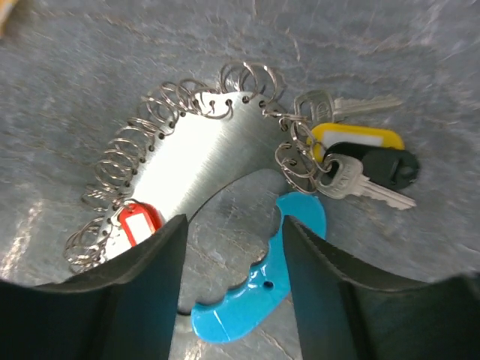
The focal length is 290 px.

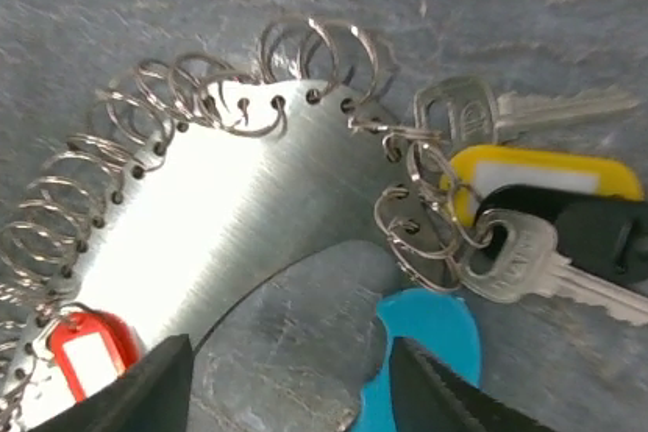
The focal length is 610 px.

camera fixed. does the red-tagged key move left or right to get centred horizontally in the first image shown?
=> Right
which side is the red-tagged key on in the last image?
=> Left
